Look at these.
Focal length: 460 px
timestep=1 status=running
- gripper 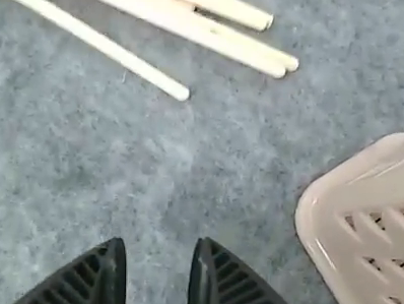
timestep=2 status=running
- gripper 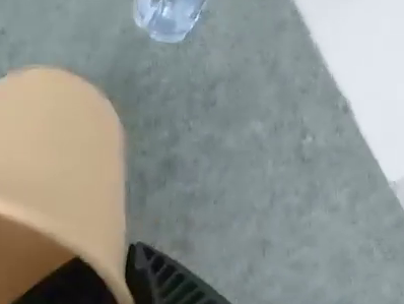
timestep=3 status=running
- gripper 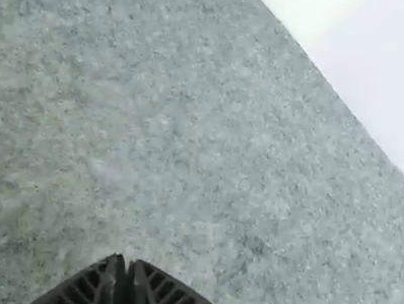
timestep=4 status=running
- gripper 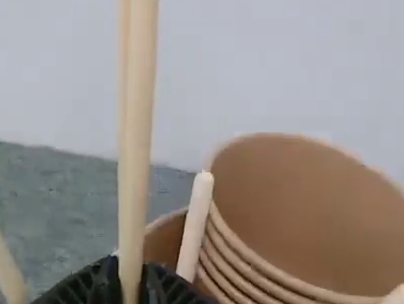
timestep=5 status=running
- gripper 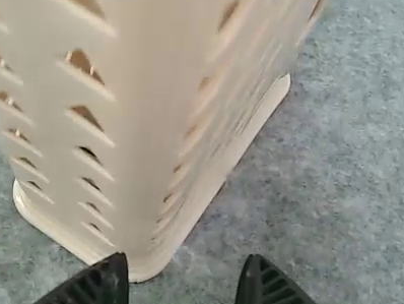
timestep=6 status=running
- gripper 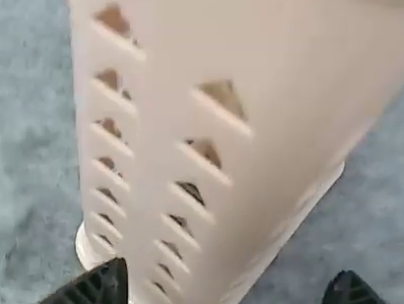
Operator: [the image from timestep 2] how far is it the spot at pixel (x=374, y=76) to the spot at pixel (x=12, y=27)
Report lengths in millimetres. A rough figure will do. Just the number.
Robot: 356
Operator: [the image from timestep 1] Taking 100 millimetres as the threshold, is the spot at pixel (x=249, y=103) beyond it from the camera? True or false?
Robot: True.
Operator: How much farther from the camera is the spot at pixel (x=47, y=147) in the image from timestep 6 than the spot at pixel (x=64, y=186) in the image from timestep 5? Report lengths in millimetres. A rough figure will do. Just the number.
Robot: 76
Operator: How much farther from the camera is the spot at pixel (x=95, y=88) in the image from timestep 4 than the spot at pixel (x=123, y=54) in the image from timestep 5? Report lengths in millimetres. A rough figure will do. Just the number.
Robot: 338
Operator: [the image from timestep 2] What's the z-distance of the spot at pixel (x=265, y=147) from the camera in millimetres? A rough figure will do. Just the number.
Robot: 450
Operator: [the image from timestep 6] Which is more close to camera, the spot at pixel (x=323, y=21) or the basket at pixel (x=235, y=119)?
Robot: spot at pixel (x=323, y=21)
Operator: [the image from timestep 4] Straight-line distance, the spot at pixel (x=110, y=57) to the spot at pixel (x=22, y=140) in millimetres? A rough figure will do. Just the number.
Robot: 122
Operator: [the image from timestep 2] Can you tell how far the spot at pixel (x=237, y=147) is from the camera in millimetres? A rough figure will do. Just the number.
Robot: 438
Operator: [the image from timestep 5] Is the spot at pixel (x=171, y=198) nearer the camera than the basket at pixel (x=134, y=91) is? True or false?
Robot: False.
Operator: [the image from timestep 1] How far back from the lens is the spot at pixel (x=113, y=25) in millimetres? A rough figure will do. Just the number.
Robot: 191
